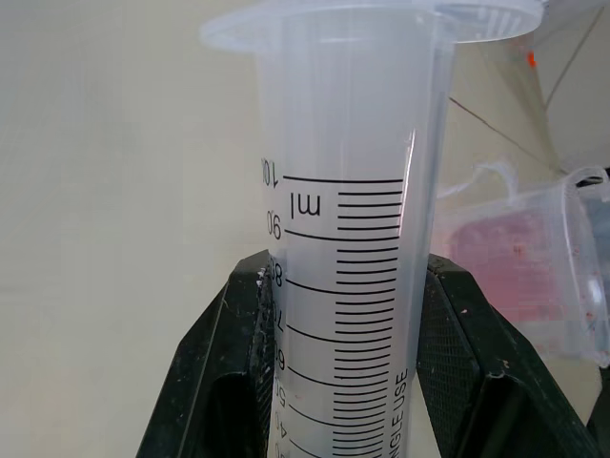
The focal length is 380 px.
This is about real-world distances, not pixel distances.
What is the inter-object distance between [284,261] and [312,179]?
1.9 centimetres

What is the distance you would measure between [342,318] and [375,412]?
26 mm

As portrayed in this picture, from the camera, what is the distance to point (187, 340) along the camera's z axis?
2.59 inches

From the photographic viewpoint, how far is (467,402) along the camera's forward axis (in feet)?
0.20

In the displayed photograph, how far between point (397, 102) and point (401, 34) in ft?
0.04

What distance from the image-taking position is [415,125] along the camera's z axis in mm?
69

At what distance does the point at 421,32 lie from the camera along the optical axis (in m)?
0.07

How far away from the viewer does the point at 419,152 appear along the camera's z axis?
70 mm

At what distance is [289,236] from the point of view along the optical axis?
76mm

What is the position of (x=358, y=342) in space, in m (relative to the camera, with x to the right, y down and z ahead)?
(0.012, 0.023, 0.078)

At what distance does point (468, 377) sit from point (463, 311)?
12 mm

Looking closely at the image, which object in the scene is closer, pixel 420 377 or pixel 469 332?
pixel 469 332

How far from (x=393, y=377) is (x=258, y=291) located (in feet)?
0.12

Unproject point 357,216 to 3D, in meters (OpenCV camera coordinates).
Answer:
(0.010, -0.003, 0.070)

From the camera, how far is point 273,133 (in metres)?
0.07

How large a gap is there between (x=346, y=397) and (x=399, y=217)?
0.04m

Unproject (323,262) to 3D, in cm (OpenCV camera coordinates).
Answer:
(0.4, 0.6, 7.4)

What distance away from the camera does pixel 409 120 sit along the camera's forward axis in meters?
0.07

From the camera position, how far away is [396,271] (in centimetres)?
7.4

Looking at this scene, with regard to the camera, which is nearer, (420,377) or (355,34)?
(355,34)
